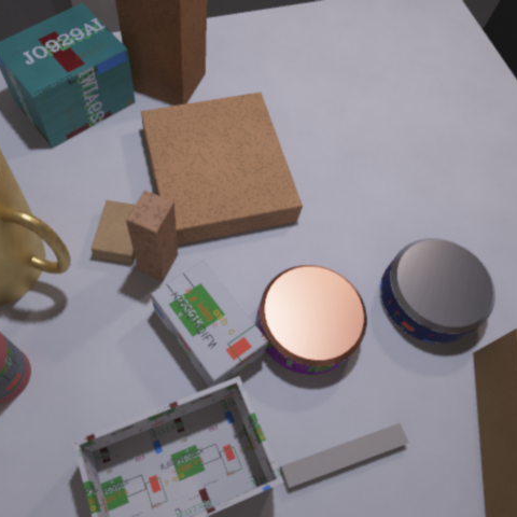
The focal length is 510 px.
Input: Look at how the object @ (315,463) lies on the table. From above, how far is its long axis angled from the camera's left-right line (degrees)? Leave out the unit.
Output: 21
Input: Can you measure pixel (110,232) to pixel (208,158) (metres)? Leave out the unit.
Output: 0.113
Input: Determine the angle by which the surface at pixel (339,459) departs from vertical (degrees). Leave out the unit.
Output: 90
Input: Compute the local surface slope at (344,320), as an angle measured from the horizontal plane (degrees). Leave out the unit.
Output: 0
